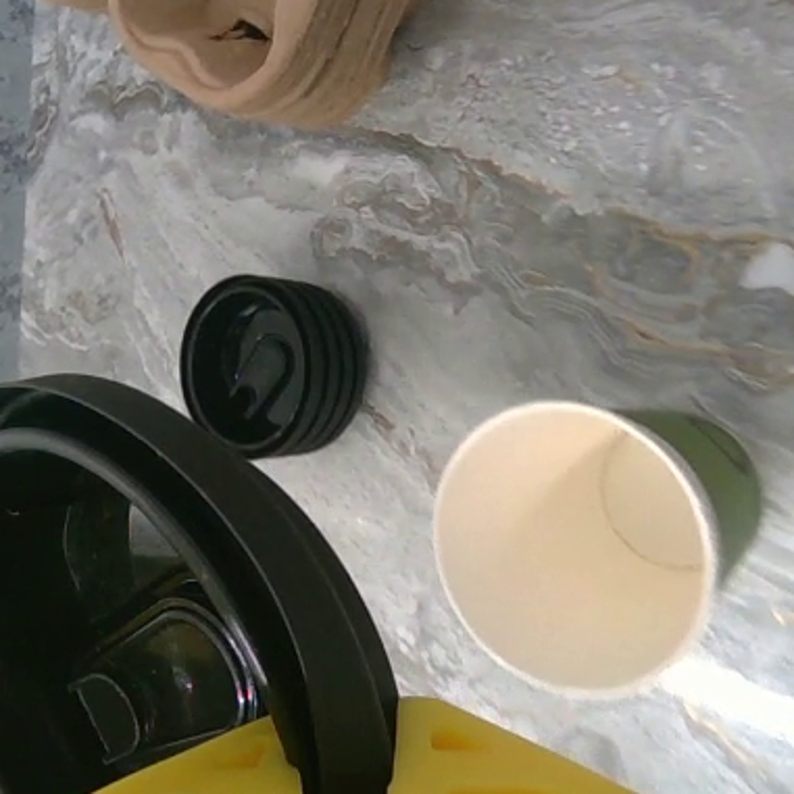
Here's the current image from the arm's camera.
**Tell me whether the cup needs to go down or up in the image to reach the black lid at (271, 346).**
up

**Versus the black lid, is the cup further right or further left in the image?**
right

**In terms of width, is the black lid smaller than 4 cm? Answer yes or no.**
no

